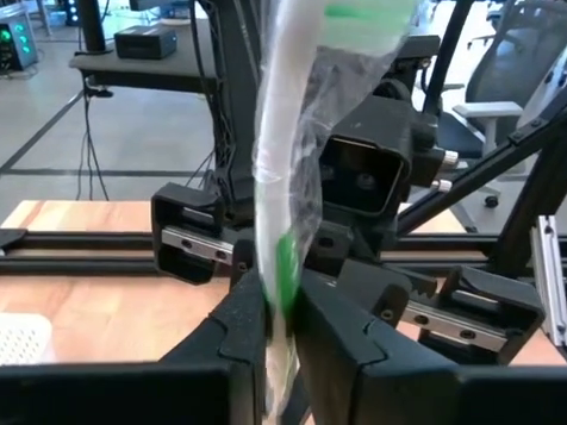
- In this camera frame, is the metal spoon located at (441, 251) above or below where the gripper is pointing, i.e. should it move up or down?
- There isn't a metal spoon in this view.
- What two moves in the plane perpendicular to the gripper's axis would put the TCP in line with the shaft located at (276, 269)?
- Just 0.2 cm to the left and 1.2 cm up.
